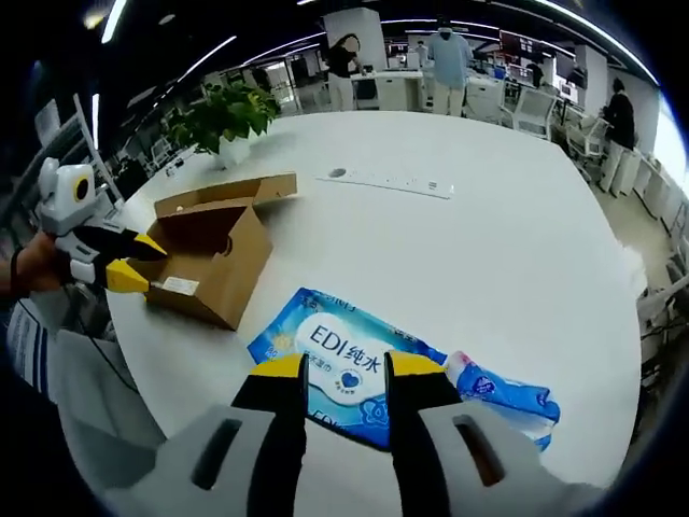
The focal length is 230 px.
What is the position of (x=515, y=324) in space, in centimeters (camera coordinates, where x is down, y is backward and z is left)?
(8.4, -20.6, -20.3)

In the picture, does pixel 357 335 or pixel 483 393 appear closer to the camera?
pixel 483 393

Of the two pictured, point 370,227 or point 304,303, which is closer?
point 304,303

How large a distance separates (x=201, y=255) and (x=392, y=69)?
548.5 centimetres

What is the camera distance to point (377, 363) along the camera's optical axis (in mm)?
188

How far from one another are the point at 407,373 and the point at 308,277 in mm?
241

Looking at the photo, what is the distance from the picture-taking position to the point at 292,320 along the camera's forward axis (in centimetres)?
23.1

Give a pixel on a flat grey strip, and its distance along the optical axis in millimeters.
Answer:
(388, 184), 428 millimeters

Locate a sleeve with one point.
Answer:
(42,323)

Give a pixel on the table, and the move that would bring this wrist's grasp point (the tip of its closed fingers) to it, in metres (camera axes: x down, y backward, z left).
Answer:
(483, 248), offset (-0.065, -0.160, -0.190)

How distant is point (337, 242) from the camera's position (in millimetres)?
345

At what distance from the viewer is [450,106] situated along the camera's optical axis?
76.06 inches

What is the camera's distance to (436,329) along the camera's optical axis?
0.23m

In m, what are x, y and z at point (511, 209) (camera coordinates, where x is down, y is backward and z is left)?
(-0.083, -0.328, -0.304)

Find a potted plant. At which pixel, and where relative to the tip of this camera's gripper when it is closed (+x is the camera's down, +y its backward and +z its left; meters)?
[221,113], offset (-0.485, -0.386, 0.390)

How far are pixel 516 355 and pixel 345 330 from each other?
0.20 metres

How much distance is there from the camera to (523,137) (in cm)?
54.6

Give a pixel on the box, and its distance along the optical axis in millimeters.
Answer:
(209, 253), 382 millimeters

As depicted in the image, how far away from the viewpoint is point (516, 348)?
188 mm

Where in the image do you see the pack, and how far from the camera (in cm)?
(334, 344), 20.7 cm

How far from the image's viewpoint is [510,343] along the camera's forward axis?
0.19m

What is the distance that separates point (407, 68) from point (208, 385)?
5506mm

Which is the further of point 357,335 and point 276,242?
point 276,242
